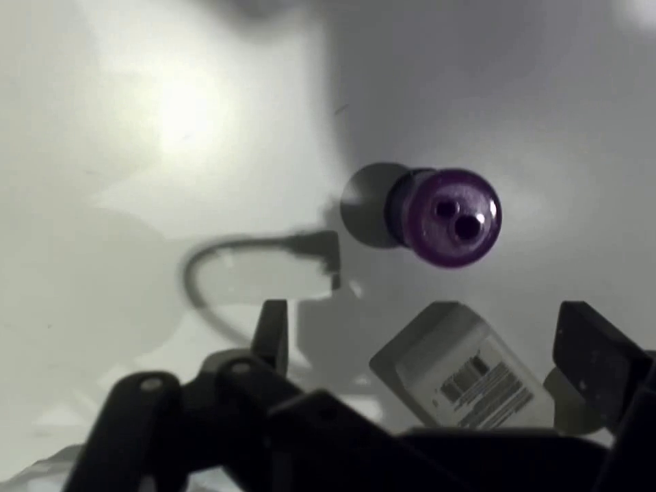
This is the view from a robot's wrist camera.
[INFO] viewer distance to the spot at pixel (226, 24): 10.3 in
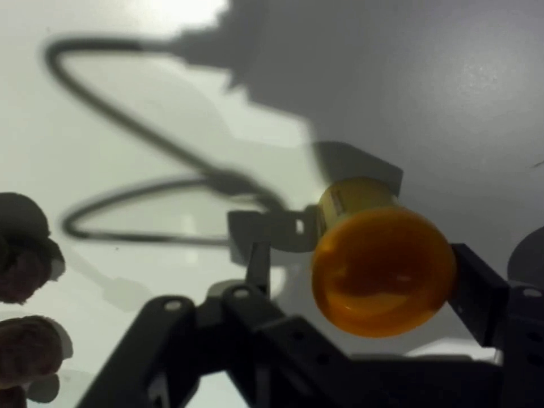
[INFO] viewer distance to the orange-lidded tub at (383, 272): 5.7 in
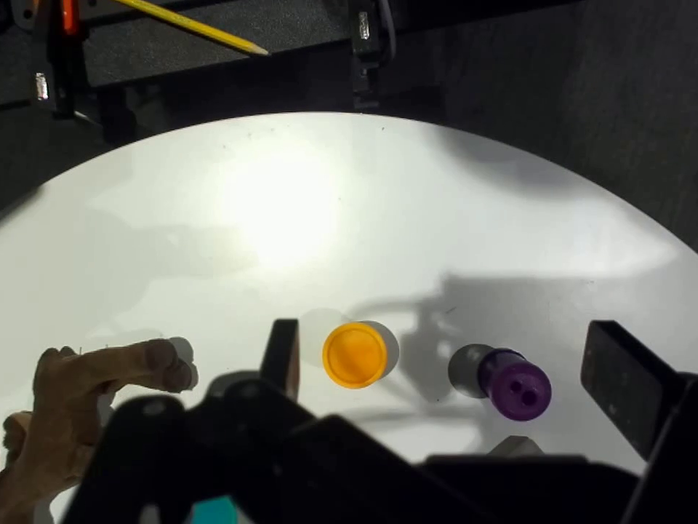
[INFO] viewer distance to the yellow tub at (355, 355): 15.9 in
